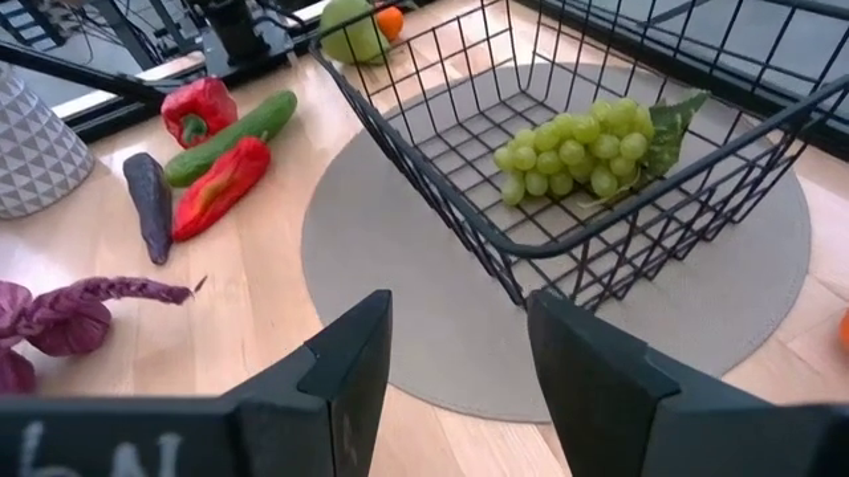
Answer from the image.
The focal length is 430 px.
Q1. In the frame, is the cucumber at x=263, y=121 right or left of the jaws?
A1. Left.

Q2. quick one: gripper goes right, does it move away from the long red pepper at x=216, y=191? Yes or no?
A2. Yes.

